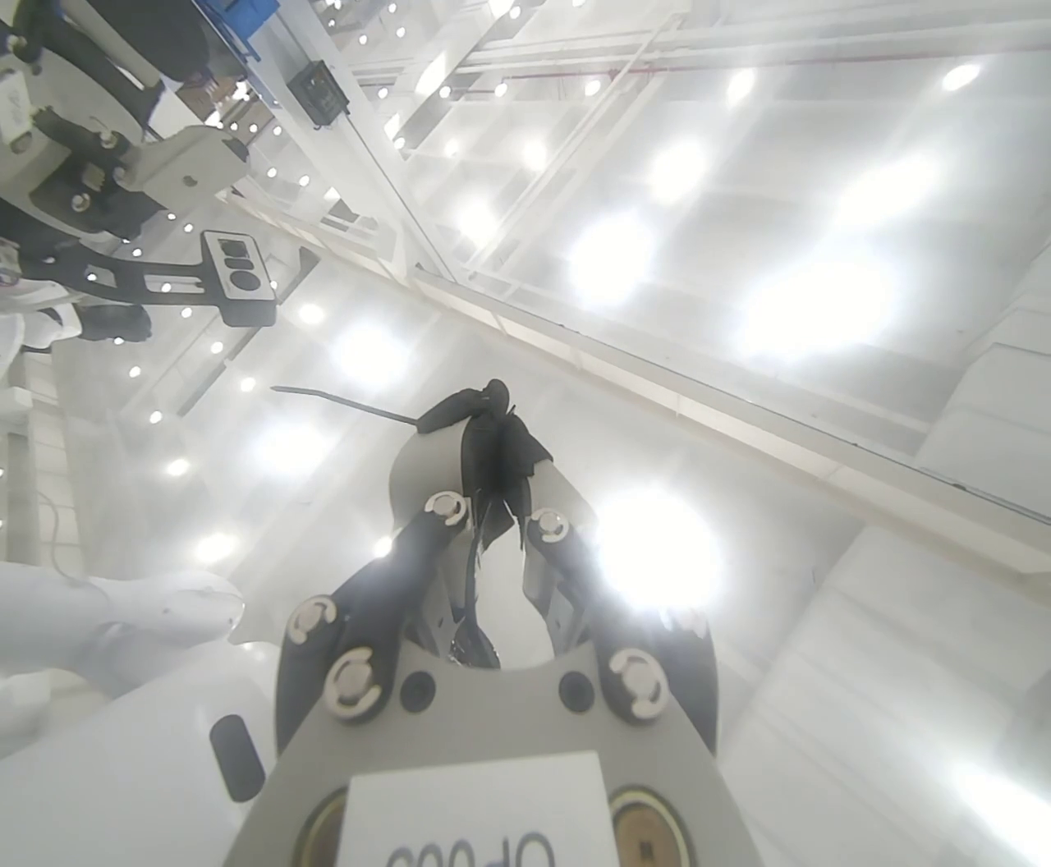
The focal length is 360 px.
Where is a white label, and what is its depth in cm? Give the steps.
Location: (476, 805)
Opposite edges: (344, 809), (608, 809)
Span in pixels = 608 - 344 = 264 px
Physical span ≈ 3.6 cm
Depth = focal length × physical span / span in pixels = 360 × 3.6 / 264 = 4.9 cm
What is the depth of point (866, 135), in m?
2.846
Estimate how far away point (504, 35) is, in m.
4.909
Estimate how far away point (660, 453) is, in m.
3.048
